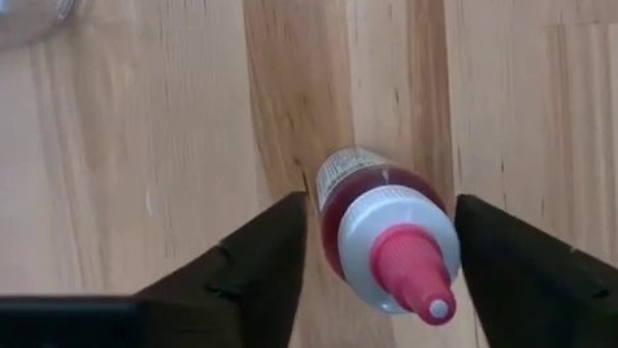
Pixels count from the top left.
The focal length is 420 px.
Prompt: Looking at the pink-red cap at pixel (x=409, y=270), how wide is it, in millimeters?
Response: 13 mm.

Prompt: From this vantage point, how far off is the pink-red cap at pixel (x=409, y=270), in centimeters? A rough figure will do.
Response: 8 cm.

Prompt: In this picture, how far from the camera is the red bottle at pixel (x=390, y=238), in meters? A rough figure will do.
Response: 0.09 m.

